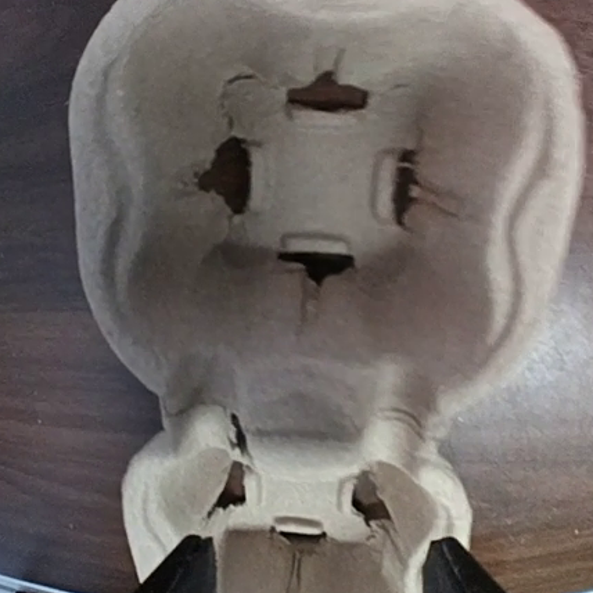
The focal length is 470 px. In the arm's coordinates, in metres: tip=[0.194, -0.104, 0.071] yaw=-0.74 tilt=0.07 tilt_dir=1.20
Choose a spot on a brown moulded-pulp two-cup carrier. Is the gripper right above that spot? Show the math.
Brown moulded-pulp two-cup carrier: pixel (317, 251)
Going straight down, the gripper lands at: (323, 486)
Gap right in the picture ≈ -0.002 m
Gap up in the picture ≈ 0.055 m
Picture right, in the arm's axes = (cos(yaw), sin(yaw)) = (cos(-0.74), sin(-0.74)) = (0.738, -0.674)
Picture up, in the arm's axes = (-sin(yaw), cos(yaw)) = (0.674, 0.738)
Move = gap right * picture right + gap up * picture up = -0.002 * (0.738, -0.674) + 0.055 * (0.674, 0.738) = (0.036, 0.042) m
New position = tip + move = (0.194, -0.104) + (0.036, 0.042) = (0.230, -0.062) m
Distance to move = sqrt(0.036^2 + 0.042^2) = 0.055 m
Lined up (within 0.02 m)? 0.055 >= 0.02, so no
